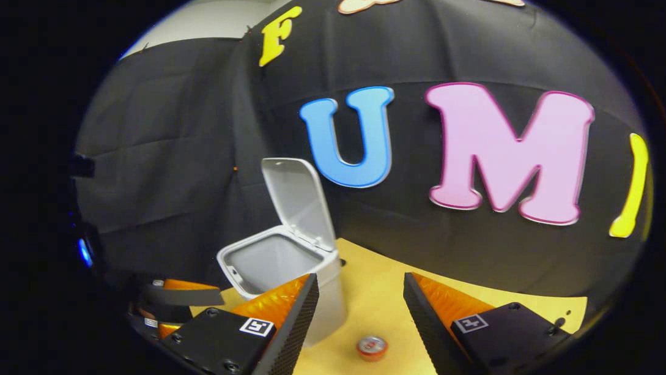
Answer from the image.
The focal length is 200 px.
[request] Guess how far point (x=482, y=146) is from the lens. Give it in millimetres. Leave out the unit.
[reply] 282
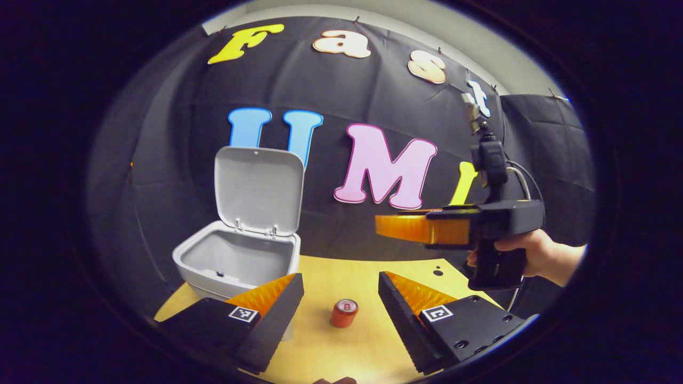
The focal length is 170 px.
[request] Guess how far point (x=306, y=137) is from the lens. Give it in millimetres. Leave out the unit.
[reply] 522
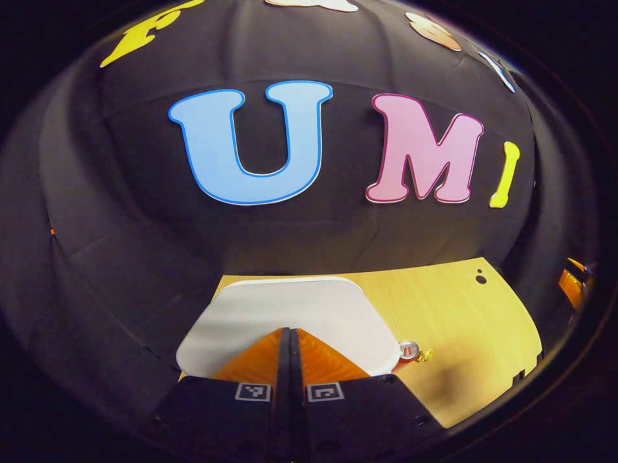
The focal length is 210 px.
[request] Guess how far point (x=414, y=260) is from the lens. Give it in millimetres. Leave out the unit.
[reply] 662
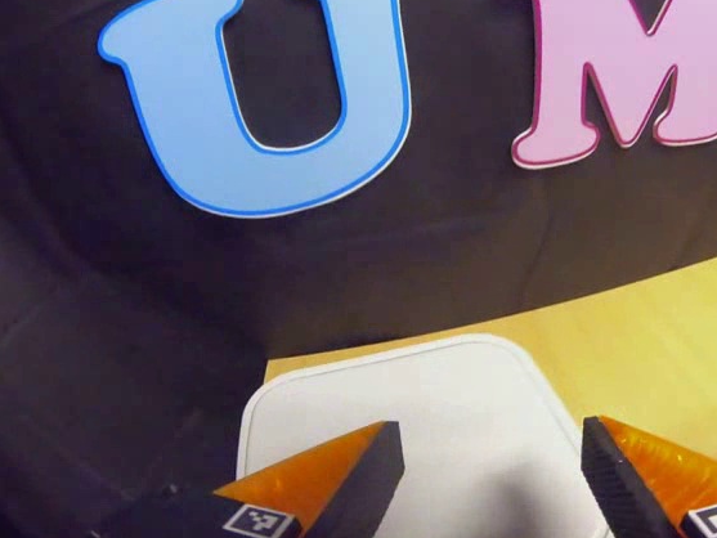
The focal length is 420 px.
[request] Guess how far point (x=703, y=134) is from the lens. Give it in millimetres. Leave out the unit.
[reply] 396
